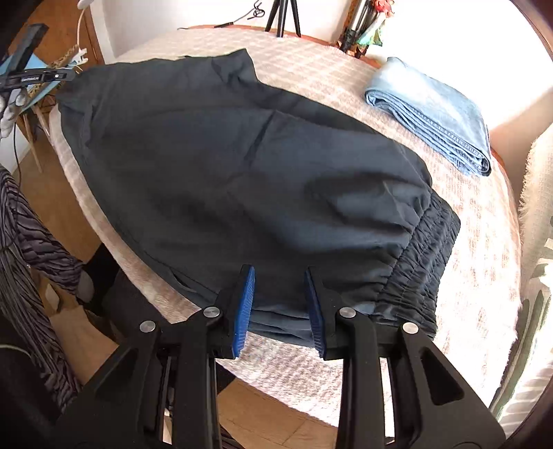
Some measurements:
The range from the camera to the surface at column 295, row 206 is 15.1 centimeters.
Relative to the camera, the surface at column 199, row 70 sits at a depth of 22.8 centimeters.
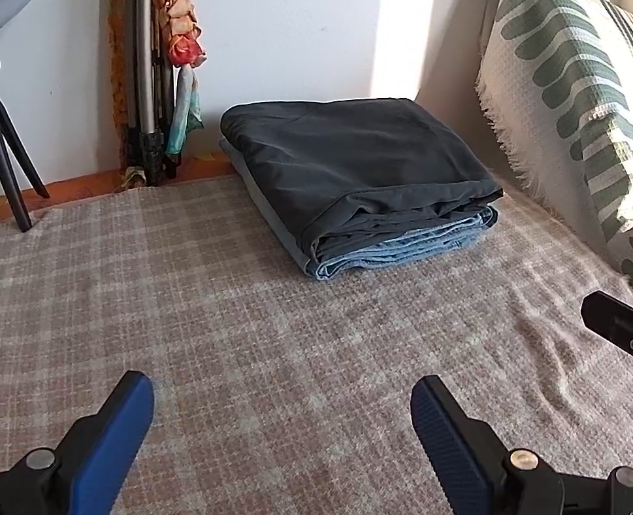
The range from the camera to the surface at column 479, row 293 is 36.3 centimeters.
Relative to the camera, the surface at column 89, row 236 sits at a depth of 35.9 centimeters.
